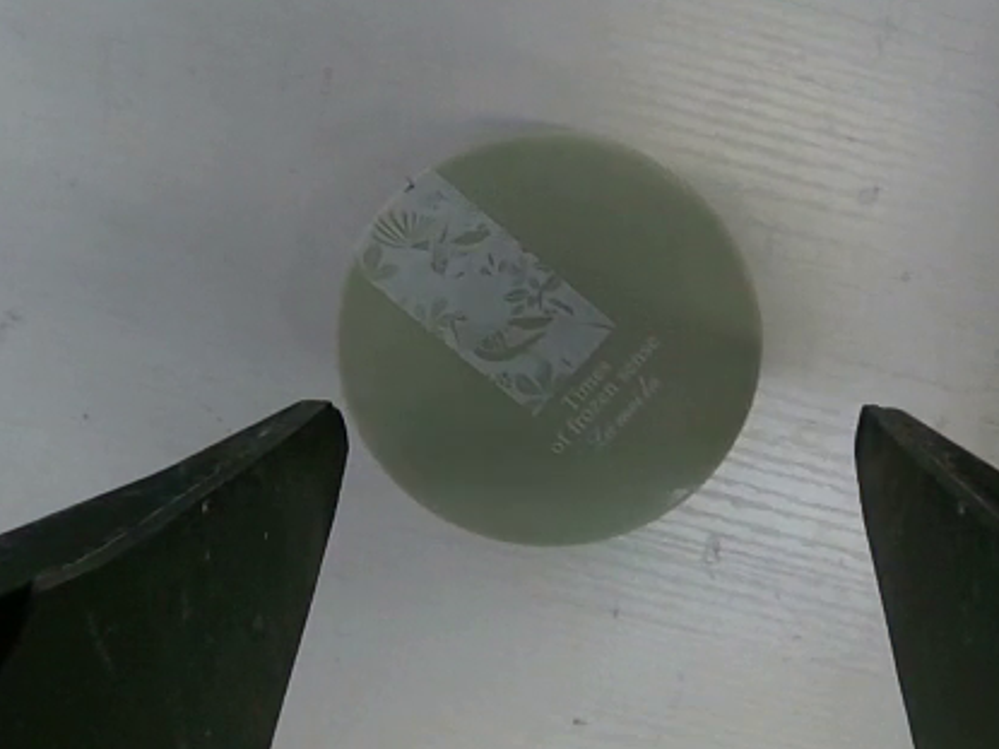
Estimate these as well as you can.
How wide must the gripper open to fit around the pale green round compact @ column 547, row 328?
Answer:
74 mm
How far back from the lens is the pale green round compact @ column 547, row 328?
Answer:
166 mm
